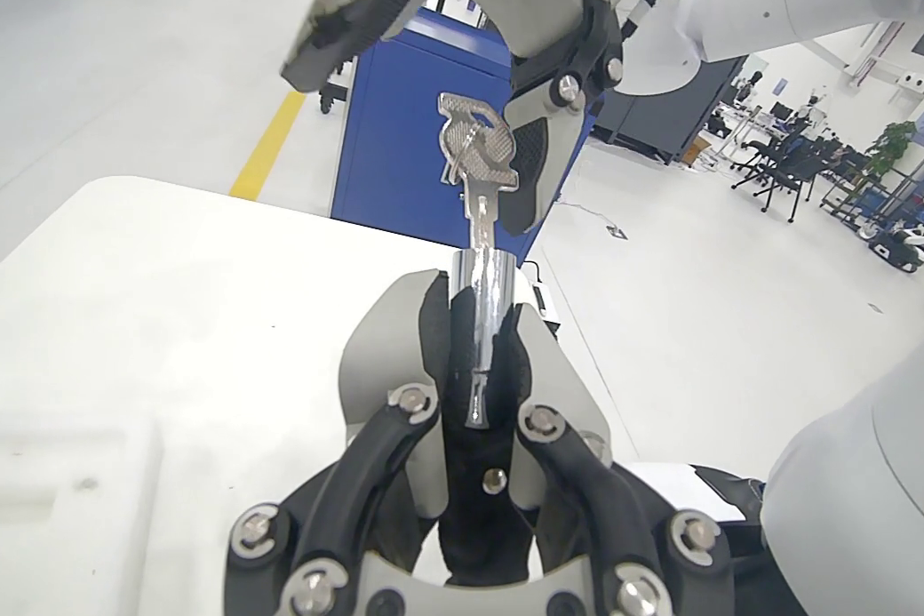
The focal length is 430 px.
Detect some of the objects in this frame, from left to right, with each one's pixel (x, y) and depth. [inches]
blue cabinet: [391, 165]; 44.5 in
dark gray cabinet: [663, 126]; 169.8 in
black office chair: [763, 155]; 198.6 in
black office chair: [796, 172]; 191.0 in
green potted plant: [892, 144]; 206.1 in

